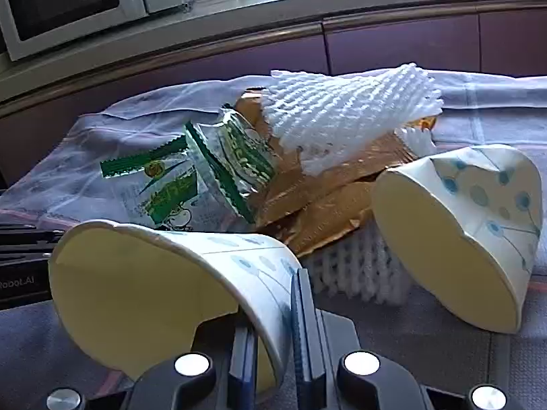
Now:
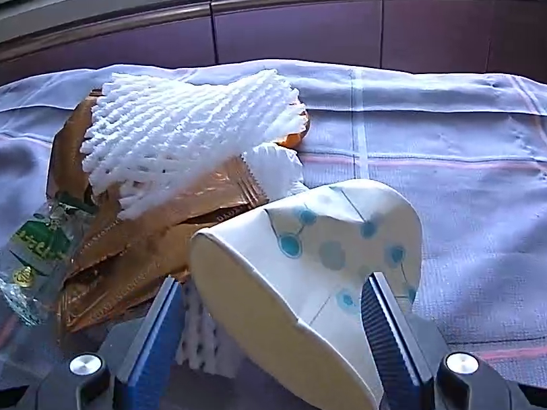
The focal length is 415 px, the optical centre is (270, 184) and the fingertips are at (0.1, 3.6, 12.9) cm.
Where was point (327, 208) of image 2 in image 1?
[472, 160]
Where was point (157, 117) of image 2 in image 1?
[327, 98]
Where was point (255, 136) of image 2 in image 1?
[406, 113]
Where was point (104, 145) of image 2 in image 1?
[287, 117]
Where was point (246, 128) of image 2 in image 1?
[399, 106]
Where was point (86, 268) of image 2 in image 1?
[272, 222]
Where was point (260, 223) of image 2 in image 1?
[427, 167]
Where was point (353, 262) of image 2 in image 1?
[494, 203]
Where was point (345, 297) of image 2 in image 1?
[492, 225]
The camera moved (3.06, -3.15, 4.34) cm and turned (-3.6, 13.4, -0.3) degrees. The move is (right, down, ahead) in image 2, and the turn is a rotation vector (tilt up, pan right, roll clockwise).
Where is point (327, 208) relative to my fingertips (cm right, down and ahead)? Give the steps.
In image 1: (472, 160)
Lens distortion: large, but it has little effect on this depth
Without the rotation = (472, 160) rotated by (3.6, -13.4, 0.3) degrees = (363, 137)
Disparity in y = 137 - 208 = -71 px
Pixels from centre = 137 - 184 = -47 px
Depth = (focal length * move down - pixels from centre * move ahead) / disparity = (415 * (-3.15) - (-47) * 4.34) / (-71) = (-1307.25 - (-203.98)) / (-71) = -1103.27 / (-71) = 15.5 cm
Right of the camera = (x - centre x) * depth / focal length = (327 - 270) * 15.5 / 415 = 2.1 cm
Down from the camera = (y - centre y) * depth / focal length = (208 - 184) * 15.5 / 415 = 0.9 cm
Offset = (right, down, depth) - fingertips = (2.1, 0.9, 15.5) - (0.1, 3.6, 12.9) = (2.0, -2.7, 2.6) cm
Between the fingers? no
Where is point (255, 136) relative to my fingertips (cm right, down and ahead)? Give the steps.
In image 1: (406, 113)
Lens distortion: too large to triangulate
Depth ≈ 18.2 cm
Right of the camera = (x - centre x) * depth / focal length = (255 - 270) * 18.2 / 415 = -0.7 cm
Down from the camera = (y - centre y) * depth / focal length = (136 - 184) * 18.2 / 415 = -2.1 cm
Offset = (right, down, depth) - fingertips = (-0.7, -2.1, 18.2) - (0.1, 3.6, 12.9) = (-0.8, -5.7, 5.3) cm
Between the fingers? no
